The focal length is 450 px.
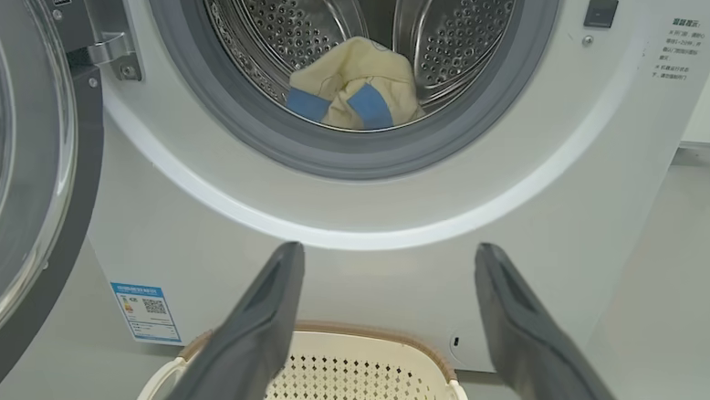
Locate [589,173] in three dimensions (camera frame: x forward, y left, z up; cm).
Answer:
(39.9, -21.6, 2.4)

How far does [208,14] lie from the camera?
16.85 inches

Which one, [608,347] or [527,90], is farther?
[608,347]

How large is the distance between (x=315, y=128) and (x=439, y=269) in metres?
0.202

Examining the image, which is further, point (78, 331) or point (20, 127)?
point (78, 331)

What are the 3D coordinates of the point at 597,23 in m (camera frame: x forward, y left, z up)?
(0.343, -0.194, 0.142)

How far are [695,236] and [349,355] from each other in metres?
0.780

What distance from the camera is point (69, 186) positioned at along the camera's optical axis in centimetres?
26.7

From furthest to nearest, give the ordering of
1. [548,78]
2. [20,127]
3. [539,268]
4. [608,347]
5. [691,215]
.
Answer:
[691,215], [608,347], [539,268], [548,78], [20,127]

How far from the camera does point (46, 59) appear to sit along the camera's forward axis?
0.251 metres

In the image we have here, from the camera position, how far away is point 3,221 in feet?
0.944

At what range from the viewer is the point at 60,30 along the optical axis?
32.8 centimetres

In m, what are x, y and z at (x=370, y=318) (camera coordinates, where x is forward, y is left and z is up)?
(0.544, -0.017, -0.143)

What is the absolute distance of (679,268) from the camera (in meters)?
0.780

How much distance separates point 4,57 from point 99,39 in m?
0.121

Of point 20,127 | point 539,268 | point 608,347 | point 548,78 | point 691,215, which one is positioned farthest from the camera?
point 691,215

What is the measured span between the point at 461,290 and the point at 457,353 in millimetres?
116

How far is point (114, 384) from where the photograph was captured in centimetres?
61.6

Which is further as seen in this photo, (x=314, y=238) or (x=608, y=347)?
(x=608, y=347)

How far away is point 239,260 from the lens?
20.14 inches

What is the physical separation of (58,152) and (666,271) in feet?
2.971

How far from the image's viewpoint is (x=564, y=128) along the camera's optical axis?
39.3cm

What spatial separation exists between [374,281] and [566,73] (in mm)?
291
